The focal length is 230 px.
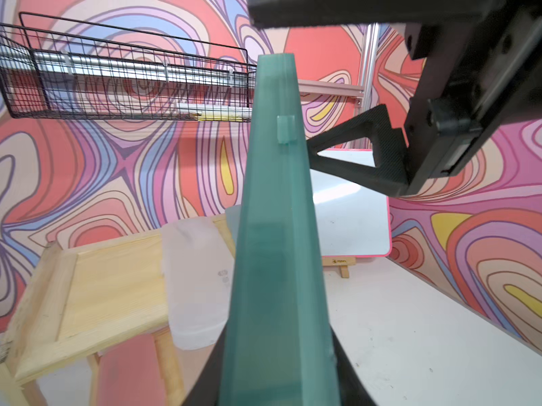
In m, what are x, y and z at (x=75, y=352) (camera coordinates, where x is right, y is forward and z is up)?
(-0.156, 0.191, -0.111)

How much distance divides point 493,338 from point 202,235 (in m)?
0.582

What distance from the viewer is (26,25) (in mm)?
391

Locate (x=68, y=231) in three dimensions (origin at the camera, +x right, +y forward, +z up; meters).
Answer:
(-0.426, 0.505, -0.056)

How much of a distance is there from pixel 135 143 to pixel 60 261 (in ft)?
0.954

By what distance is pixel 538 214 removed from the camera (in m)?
0.418

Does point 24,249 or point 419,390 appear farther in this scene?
point 24,249

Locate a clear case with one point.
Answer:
(199,274)

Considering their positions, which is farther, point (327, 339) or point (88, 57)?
point (88, 57)

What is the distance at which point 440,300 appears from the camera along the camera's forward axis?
517 mm

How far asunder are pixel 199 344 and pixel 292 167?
0.555 feet

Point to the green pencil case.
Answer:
(273,246)

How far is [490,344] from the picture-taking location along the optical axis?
41.8cm

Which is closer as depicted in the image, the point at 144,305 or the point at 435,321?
the point at 144,305

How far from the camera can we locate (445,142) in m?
0.111

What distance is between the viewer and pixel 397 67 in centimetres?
62.9

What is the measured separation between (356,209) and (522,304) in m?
0.391

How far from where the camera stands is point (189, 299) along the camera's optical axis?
217mm

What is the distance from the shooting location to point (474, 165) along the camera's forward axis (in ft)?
1.632
